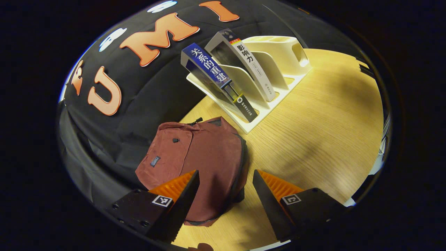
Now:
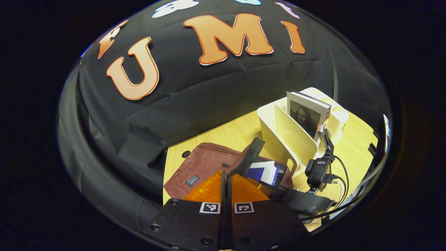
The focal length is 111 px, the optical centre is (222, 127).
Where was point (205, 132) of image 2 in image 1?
[181, 119]
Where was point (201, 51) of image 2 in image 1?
[138, 58]
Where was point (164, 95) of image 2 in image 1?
[130, 100]
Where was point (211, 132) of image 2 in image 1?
[184, 118]
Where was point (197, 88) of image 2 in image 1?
[149, 85]
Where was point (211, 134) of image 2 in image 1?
[183, 120]
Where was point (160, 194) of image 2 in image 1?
hidden
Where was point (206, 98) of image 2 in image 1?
[160, 89]
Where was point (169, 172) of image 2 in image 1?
hidden
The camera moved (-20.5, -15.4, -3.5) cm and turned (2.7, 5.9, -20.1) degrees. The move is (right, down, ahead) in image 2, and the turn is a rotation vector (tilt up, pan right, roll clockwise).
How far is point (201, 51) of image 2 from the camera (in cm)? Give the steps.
Match in image 1: (138, 58)
Lens distortion: too large to triangulate
Depth by eye ≈ 34.8 cm
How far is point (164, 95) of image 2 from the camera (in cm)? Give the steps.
Match in image 1: (130, 100)
Lens distortion: too large to triangulate
Depth by eye ≈ 43.5 cm
